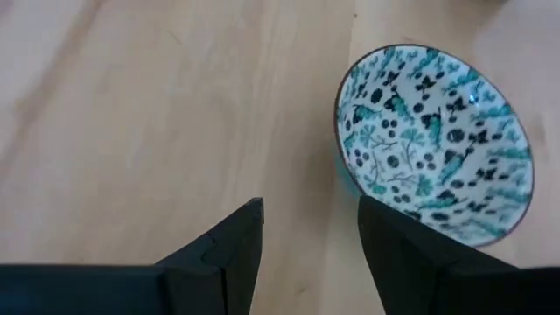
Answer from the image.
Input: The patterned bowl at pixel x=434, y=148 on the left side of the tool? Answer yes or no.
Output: no
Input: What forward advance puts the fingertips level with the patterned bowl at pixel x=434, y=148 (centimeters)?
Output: 8.8 centimeters
